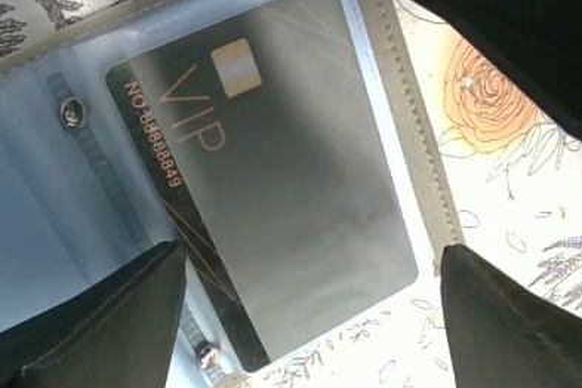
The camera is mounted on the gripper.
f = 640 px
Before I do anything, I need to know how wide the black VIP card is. I'd say 5.5 centimeters.
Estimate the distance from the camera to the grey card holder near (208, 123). About 14.0 centimeters.
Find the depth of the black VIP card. Approximately 14.2 centimeters.
